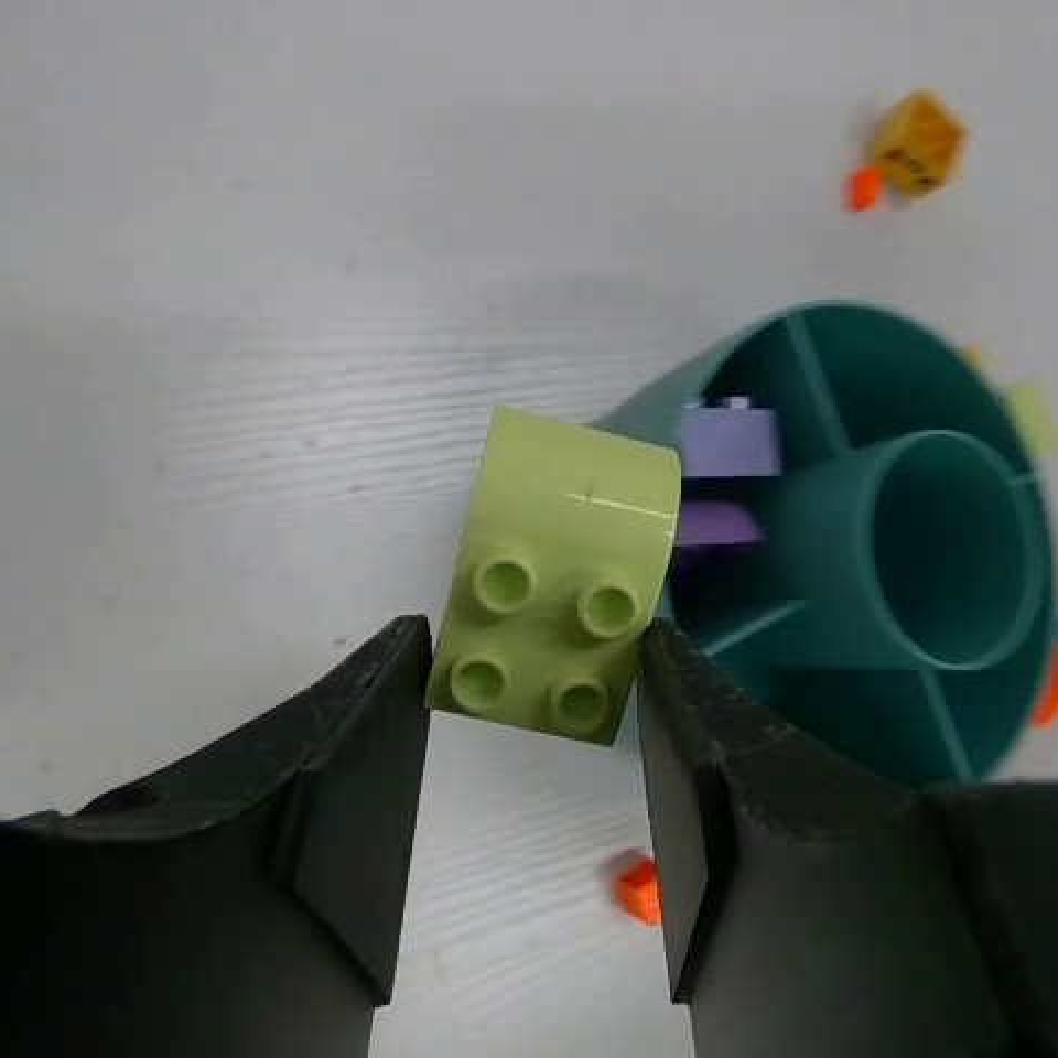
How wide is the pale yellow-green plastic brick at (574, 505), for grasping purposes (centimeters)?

3.2cm

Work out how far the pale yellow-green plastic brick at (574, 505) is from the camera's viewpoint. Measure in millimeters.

135mm

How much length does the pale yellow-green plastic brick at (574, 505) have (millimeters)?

50mm

